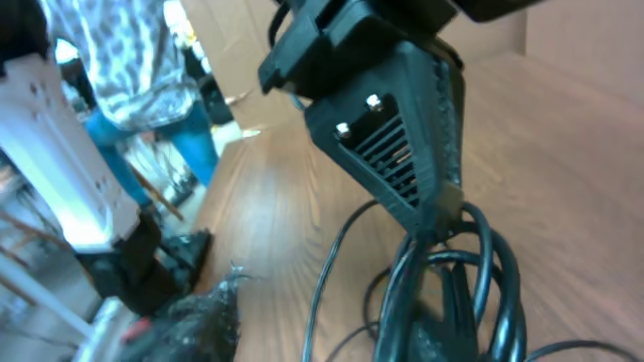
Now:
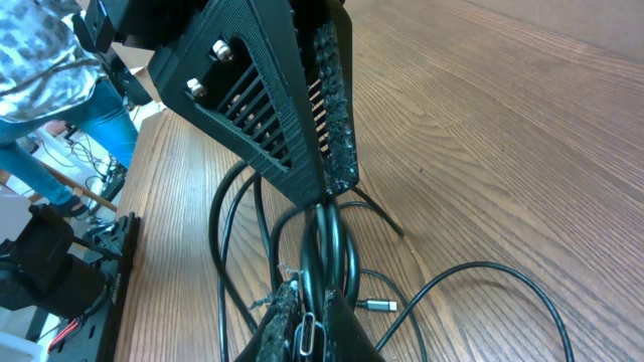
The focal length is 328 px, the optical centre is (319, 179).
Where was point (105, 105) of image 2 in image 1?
[196, 124]
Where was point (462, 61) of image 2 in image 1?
[549, 133]
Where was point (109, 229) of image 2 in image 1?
[185, 241]
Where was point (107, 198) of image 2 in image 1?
[175, 205]
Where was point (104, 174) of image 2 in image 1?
[176, 182]
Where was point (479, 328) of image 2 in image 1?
out of view
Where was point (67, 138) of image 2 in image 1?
[153, 146]
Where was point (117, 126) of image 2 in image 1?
[200, 143]
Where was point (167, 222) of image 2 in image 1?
[235, 244]
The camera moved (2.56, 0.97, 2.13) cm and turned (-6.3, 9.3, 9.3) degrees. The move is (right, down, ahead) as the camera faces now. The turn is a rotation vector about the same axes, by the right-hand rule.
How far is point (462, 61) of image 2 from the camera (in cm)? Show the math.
Match in image 1: (549, 133)
Lens distortion: small
Without the rotation = (549, 133) rotated by (6.3, -9.3, -9.3) degrees = (470, 71)
Disparity in y = 71 - 61 = 10 px
Pixels from centre = 71 - 179 = -108 px
Depth = (focal length * move down - pixels from centre * move ahead) / disparity = (328 * 0.97 - (-108) * 2.13) / 10 = (318.16 - (-230.04)) / 10 = 548.2 / 10 = 54.8 cm
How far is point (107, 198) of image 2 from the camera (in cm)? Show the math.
Match in image 1: (175, 205)
Lens distortion: small
Without the rotation = (175, 205) rotated by (6.3, -9.3, -9.3) degrees = (111, 199)
Disparity in x = 111 - 107 = 4 px, too small to triangulate
Depth by eye: about 214.4 cm
